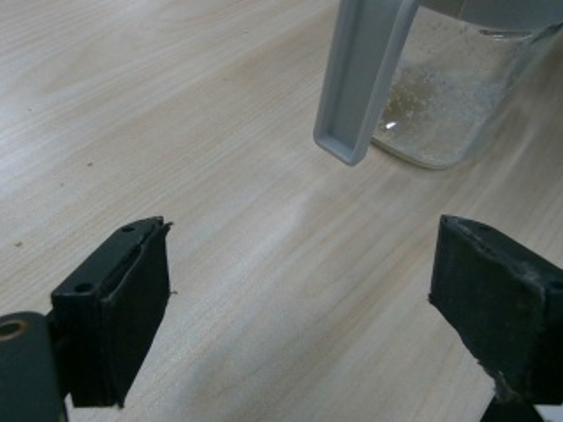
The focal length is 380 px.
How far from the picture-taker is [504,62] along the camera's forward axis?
13.3 centimetres

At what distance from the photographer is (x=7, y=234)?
0.152m

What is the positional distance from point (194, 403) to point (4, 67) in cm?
21.8

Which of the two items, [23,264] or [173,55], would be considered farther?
[173,55]

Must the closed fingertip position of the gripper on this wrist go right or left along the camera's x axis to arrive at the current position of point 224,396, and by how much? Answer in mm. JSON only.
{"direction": "left", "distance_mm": 25}

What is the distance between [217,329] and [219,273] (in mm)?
22

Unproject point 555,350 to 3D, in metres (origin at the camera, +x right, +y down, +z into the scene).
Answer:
(0.046, 0.024, 0.066)

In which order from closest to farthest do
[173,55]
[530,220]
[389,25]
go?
[389,25]
[530,220]
[173,55]

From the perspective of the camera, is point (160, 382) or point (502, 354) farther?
point (160, 382)

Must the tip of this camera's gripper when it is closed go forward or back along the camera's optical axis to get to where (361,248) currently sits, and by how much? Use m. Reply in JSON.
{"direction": "forward", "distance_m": 0.042}

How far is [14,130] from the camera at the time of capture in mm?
186

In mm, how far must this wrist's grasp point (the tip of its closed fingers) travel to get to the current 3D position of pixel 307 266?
39

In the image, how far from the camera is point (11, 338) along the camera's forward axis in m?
0.060

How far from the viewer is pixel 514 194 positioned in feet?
0.578

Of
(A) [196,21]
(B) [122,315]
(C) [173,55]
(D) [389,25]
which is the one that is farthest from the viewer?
(A) [196,21]

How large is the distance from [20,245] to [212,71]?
0.441 ft

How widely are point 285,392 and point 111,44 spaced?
0.222 meters

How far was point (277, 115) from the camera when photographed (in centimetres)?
20.0

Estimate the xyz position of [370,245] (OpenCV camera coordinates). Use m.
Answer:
(0.036, 0.014, 0.157)

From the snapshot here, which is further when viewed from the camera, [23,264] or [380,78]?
[23,264]

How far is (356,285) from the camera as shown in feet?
0.481

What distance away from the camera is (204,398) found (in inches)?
4.76

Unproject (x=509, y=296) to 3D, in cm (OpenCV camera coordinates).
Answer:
(4.2, 1.6, 7.2)

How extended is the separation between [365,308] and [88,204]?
12.2 cm

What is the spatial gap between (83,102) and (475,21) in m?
0.185

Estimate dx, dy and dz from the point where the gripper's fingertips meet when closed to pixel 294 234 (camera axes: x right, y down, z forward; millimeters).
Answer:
(-1, 2, 45)

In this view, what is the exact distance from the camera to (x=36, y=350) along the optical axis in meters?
0.057
